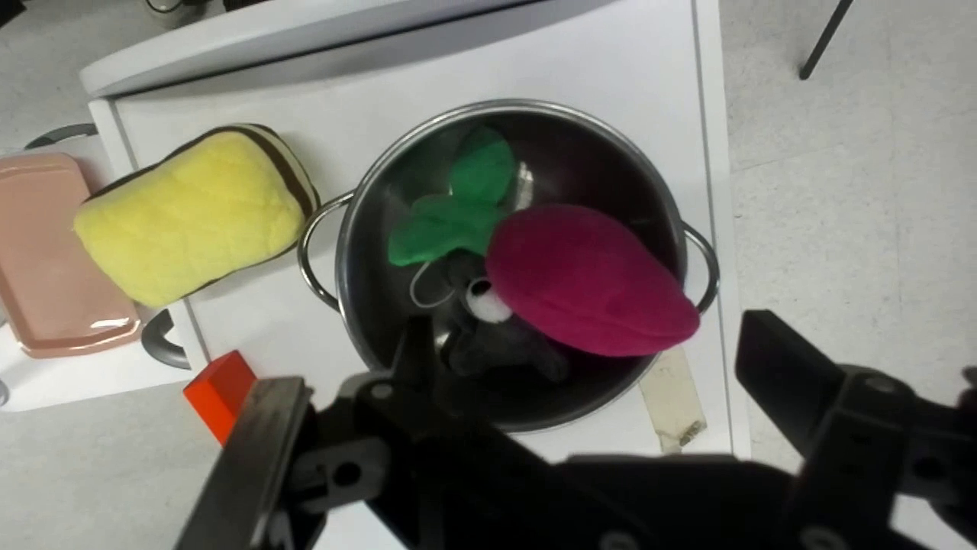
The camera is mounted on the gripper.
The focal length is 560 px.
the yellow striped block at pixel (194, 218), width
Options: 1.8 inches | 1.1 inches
1.8 inches
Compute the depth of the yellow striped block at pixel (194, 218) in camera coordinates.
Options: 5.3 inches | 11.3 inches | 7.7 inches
7.7 inches
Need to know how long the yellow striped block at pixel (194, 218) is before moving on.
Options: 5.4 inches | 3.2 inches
3.2 inches
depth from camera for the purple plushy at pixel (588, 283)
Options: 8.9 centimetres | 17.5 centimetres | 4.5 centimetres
17.5 centimetres
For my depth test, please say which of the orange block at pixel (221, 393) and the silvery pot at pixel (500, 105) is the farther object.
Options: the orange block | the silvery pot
the orange block
